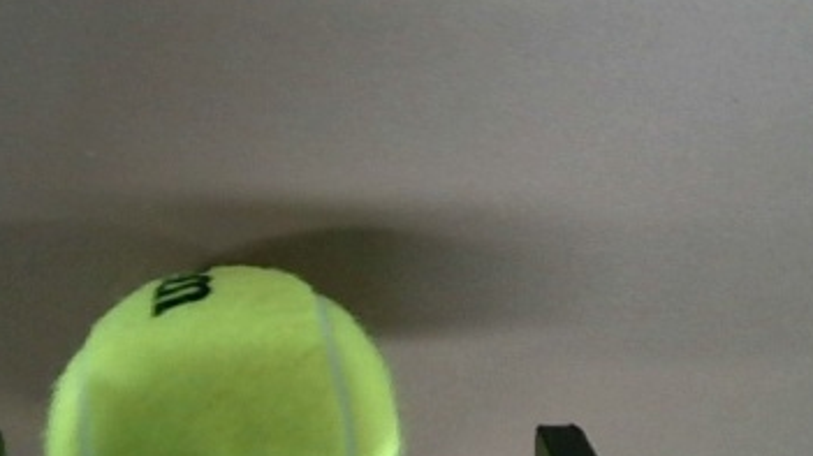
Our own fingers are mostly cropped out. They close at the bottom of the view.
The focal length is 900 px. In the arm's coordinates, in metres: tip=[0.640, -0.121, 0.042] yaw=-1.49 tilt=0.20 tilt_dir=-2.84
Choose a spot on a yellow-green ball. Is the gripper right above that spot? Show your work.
Yellow-green ball: at (223, 445)
Going straight down, the gripper lands at: (273, 445)
Offset right in the picture ≈ -0.008 m
Offset up in the picture ≈ 0.008 m
Picture right, in the arm's axes = (cos(yaw), sin(yaw)) = (cos(-1.49), sin(-1.49)) = (0.081, -0.997)
Picture up, in the arm's axes = (-sin(yaw), cos(yaw)) = (0.997, 0.081)
Move = offset right × picture right + offset up × picture up = -0.008 × (0.081, -0.997) + 0.008 × (0.997, 0.081) = (0.007, 0.009) m
Goal = tip + move = (0.640, -0.121) + (0.007, 0.009) = (0.647, -0.112) m
Distance to move = √(0.007² + 0.009²) = 0.011 m
Lined up (within 0.02 m)? 0.011 < 0.02, so yes
